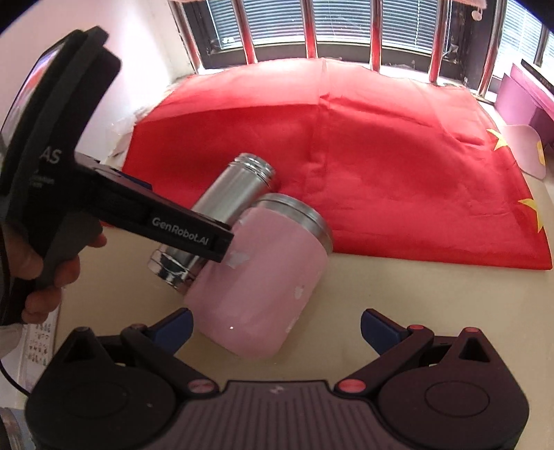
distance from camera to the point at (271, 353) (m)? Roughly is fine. about 0.18 meters
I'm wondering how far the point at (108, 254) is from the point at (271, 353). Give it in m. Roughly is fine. about 0.27 meters
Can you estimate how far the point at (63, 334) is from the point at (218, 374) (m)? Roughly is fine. about 0.24 meters
